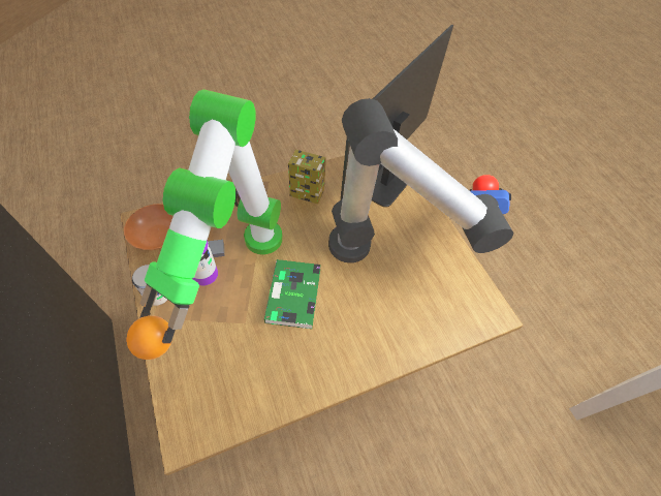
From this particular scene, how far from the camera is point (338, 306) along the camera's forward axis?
119.9 centimetres

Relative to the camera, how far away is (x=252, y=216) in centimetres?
115.4

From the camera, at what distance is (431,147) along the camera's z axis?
8.297ft

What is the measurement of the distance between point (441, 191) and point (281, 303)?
0.527 meters

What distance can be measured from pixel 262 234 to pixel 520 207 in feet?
5.416

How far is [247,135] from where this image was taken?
833 millimetres

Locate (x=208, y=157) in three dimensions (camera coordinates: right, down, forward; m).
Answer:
(-0.222, -0.164, 0.754)

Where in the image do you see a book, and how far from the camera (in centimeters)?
[292, 295], 118.1 centimeters

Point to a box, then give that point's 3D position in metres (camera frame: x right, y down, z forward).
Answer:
(307, 176), at (-0.073, -0.226, 1.307)

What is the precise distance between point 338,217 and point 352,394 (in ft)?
1.573

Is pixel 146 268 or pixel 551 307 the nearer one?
pixel 146 268

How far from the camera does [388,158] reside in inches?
36.55

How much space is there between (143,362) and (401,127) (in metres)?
1.386

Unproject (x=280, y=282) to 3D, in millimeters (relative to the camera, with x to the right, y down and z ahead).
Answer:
(-145, 100, 1202)

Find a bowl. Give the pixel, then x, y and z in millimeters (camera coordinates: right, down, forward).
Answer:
[148,227], at (-575, -64, 1313)

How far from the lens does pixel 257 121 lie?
2.585 m

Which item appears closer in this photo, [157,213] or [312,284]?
[312,284]

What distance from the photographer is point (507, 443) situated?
1.624 metres

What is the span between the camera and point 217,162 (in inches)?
29.89

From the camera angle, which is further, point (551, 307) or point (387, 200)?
point (551, 307)
